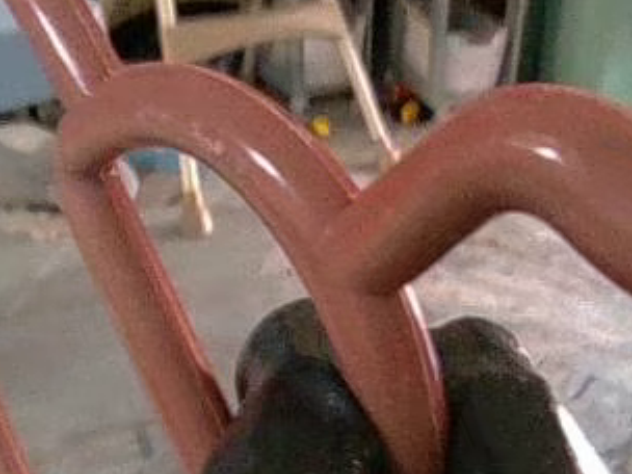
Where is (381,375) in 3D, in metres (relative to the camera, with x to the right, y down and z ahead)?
(0.005, 0.012, 0.069)

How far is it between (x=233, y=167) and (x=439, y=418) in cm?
2.8

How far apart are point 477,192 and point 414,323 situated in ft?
0.047

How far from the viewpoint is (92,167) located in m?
0.094

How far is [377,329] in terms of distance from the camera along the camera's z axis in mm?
69

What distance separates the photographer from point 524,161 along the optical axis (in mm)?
60

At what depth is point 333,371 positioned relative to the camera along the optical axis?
2.86 inches

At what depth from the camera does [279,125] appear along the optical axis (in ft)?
0.241

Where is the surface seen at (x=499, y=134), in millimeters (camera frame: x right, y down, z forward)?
(13, -7, 61)

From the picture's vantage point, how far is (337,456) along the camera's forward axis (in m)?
0.065

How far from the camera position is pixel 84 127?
0.090 m

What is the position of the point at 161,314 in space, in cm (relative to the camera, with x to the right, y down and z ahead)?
(-1.8, 0.9, 9.8)

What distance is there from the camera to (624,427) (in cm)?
121.1

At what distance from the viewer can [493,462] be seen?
0.218 ft
